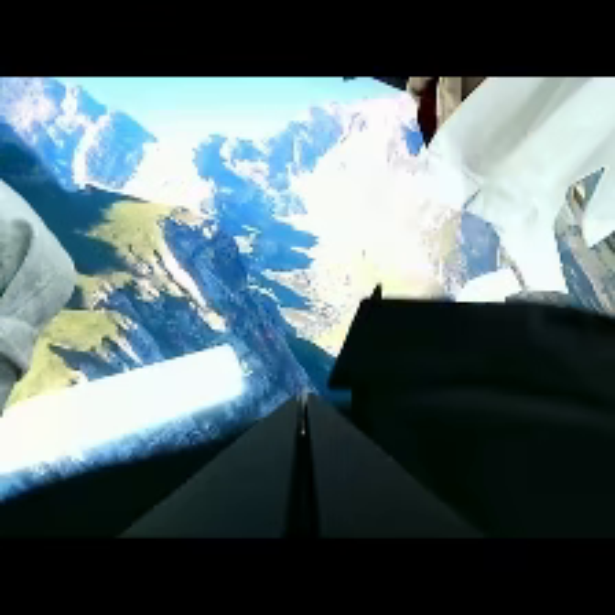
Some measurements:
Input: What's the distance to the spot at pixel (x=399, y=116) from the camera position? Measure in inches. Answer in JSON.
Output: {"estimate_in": 41.5}
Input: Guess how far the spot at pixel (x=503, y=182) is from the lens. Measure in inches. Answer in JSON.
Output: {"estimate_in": 39.8}
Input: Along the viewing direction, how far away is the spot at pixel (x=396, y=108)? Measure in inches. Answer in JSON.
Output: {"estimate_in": 41.8}
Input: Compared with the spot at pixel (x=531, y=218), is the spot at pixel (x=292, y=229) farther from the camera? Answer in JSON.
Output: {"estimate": false}
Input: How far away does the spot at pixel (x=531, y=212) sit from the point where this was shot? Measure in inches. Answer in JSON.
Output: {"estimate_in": 40.5}
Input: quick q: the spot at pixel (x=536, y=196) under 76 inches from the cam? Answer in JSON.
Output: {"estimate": true}
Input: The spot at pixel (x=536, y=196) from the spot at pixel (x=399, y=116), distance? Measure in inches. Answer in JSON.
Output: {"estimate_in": 9.8}
